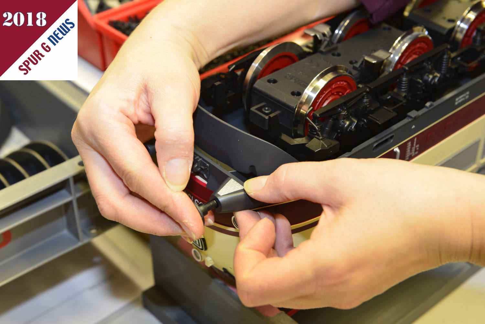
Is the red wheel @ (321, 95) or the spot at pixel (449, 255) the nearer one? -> spot at pixel (449, 255)
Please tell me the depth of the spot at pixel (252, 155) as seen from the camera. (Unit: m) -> 0.384
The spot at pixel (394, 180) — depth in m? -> 0.336
